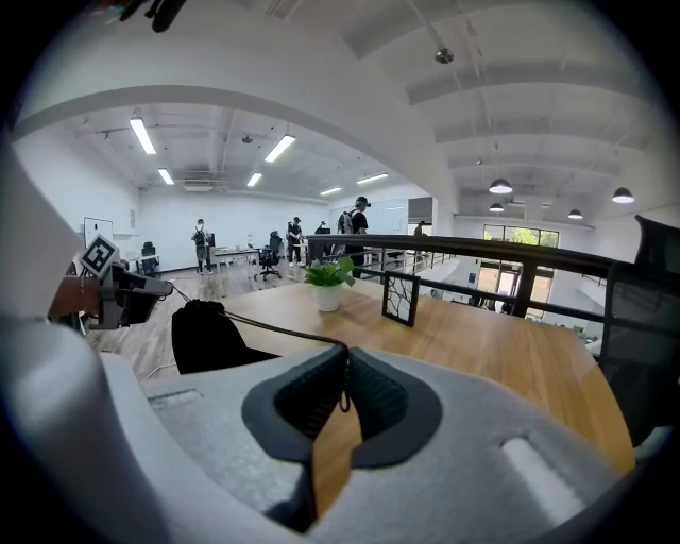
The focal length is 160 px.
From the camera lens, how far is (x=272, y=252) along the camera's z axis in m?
3.638

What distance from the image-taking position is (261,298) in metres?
0.645

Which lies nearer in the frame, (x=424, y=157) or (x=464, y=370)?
(x=464, y=370)

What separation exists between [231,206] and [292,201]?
7.107 feet

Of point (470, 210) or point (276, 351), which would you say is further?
point (470, 210)

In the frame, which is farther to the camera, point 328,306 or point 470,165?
point 470,165

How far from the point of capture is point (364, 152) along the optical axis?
1911 mm

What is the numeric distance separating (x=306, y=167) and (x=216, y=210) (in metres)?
3.270

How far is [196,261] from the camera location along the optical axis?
13.229 ft

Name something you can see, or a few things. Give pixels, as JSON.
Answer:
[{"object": "black railing", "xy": [499, 251]}]

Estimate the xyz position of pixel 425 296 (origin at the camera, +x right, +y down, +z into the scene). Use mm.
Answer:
(353, 129, 640)

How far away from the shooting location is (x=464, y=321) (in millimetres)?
430

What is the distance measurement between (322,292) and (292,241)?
417.6cm

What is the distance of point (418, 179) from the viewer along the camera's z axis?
2.777 metres

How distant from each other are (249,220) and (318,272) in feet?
18.348

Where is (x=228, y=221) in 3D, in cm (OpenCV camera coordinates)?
(-376.9, -150.4, 454.2)

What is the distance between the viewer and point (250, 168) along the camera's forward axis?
13.519 ft

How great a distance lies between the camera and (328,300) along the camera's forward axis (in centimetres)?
52.2
